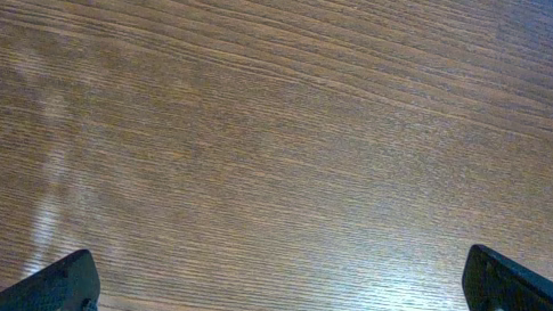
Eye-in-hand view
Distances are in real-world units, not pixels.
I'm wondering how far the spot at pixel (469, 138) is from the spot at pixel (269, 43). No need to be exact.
about 133 mm
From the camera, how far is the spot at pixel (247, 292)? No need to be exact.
about 230 mm
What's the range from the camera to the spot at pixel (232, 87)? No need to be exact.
about 209 mm
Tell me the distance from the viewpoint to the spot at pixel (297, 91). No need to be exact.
about 211 mm
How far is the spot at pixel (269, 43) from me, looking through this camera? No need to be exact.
about 206 mm
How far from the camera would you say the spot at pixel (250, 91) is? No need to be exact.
about 210 mm
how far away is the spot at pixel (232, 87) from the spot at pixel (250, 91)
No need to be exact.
about 11 mm
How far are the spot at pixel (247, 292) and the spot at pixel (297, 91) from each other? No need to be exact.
about 125 mm
